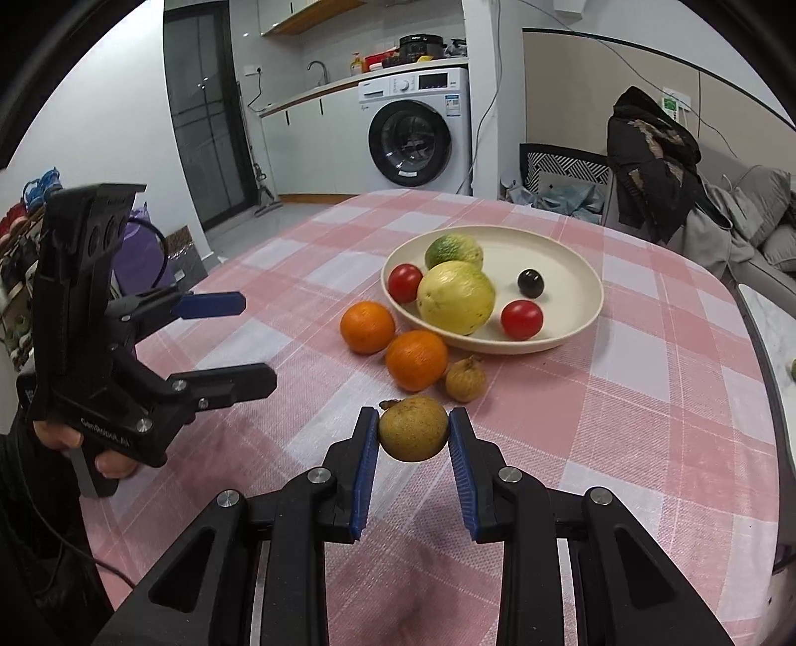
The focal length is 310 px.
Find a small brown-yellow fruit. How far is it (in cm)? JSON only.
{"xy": [413, 435], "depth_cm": 10.7}
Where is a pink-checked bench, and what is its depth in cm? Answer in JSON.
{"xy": [646, 397], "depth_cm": 16.5}
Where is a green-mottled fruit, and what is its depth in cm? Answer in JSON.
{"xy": [453, 252], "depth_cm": 24.9}
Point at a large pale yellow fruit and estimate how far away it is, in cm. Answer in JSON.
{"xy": [455, 296], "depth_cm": 19.1}
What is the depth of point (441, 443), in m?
0.111
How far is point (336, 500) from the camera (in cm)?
7.1
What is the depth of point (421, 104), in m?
1.061
